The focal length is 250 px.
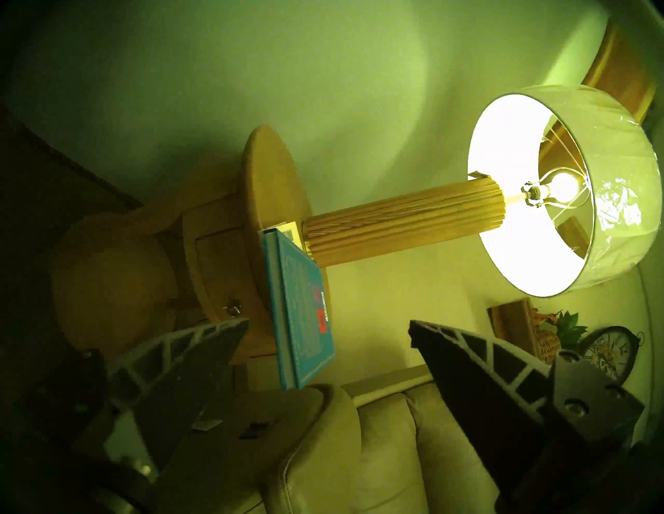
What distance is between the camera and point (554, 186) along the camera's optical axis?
19.85 inches

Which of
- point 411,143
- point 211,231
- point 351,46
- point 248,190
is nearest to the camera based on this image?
point 248,190

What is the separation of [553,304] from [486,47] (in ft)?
4.17

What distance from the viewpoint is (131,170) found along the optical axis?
690 millimetres

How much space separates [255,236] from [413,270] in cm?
114.9

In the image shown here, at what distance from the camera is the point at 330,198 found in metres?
1.06

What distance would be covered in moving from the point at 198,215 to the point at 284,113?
424mm

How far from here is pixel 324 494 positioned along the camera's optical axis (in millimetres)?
296

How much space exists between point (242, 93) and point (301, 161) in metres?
0.30

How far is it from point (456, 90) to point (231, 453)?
981 mm

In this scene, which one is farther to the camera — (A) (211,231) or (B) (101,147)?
(B) (101,147)

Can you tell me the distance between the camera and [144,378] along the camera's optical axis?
0.07m

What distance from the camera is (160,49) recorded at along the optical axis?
0.40 metres

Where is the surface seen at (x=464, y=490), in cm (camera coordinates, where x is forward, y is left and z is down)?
(57.6, -38.8, 68.1)

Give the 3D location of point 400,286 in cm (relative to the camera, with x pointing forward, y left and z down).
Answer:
(130.8, -37.1, 16.2)

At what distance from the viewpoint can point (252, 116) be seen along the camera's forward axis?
0.62 meters

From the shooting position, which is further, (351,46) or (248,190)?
(351,46)

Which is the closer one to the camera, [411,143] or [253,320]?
[253,320]

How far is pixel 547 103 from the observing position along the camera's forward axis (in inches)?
13.46

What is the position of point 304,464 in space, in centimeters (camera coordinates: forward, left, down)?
(31.2, 3.5, 28.8)

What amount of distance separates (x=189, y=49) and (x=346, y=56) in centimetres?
33.0

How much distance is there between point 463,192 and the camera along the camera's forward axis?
1.624 ft

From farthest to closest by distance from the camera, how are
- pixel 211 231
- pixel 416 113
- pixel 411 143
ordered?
pixel 411 143
pixel 416 113
pixel 211 231
